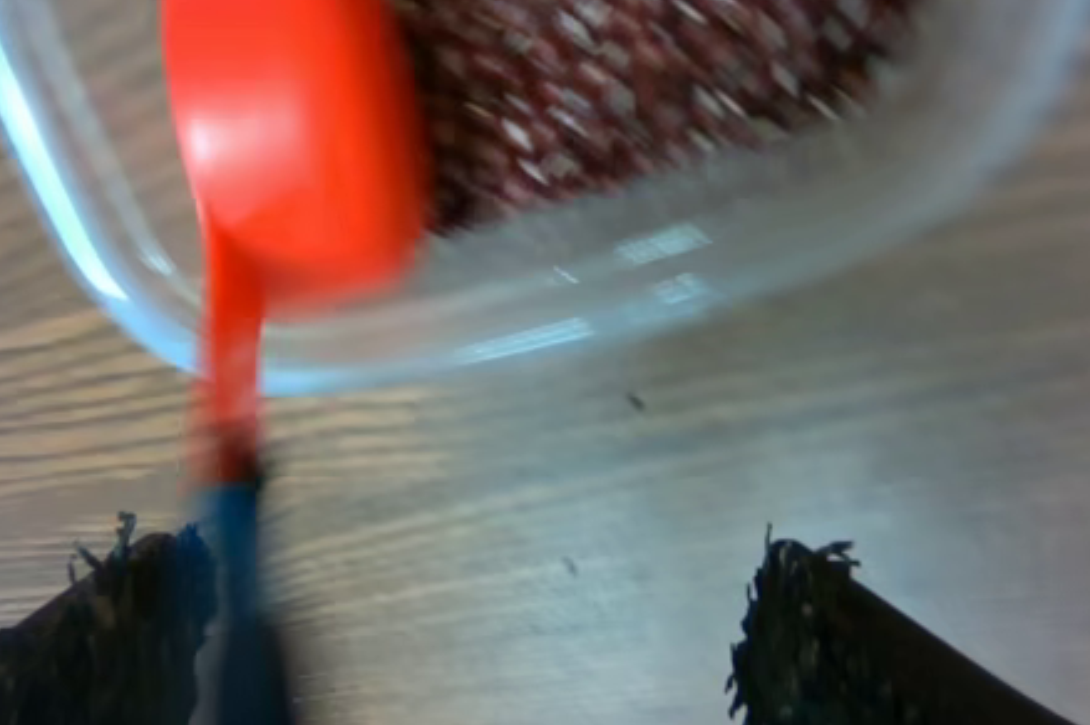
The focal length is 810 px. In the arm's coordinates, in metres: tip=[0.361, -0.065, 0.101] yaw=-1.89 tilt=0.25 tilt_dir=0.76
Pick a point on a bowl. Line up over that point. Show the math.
Bowl: pixel (597, 271)
Going straight down, the gripper lands at: (588, 291)
Error right in the picture: about 0.003 m
Error up in the picture: about 0.005 m
Picture right, in the arm's axes = (cos(yaw), sin(yaw)) = (cos(-1.89), sin(-1.89)) = (-0.314, -0.949)
Picture up, in the arm's axes = (-sin(yaw), cos(yaw)) = (0.949, -0.314)
Move = error right * picture right + error up * picture up = 0.003 * (-0.314, -0.949) + 0.005 * (0.949, -0.314) = (0.004, -0.004) m
New position = tip + move = (0.361, -0.065) + (0.004, -0.004) = (0.365, -0.069) m
Distance to move = sqrt(0.004^2 + (-0.004)^2) = 0.006 m
Already lined up (within 0.02 m)? 0.006 < 0.02, so yes
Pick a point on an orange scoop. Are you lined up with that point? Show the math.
Orange scoop: pixel (299, 125)
Going straight down, the gripper lands at: (588, 291)
Error right in the picture: about -0.040 m
Error up in the picture: about 0.047 m
Picture right, in the arm's axes = (cos(yaw), sin(yaw)) = (cos(-1.89), sin(-1.89)) = (-0.314, -0.949)
Picture up, in the arm's axes = (-sin(yaw), cos(yaw)) = (0.949, -0.314)
Move = error right * picture right + error up * picture up = -0.040 * (-0.314, -0.949) + 0.047 * (0.949, -0.314) = (0.057, 0.023) m
New position = tip + move = (0.361, -0.065) + (0.057, 0.023) = (0.418, -0.042) m
Distance to move = sqrt(0.057^2 + 0.023^2) = 0.061 m
Lined up (within 0.02 m)? 0.061 >= 0.02, so no
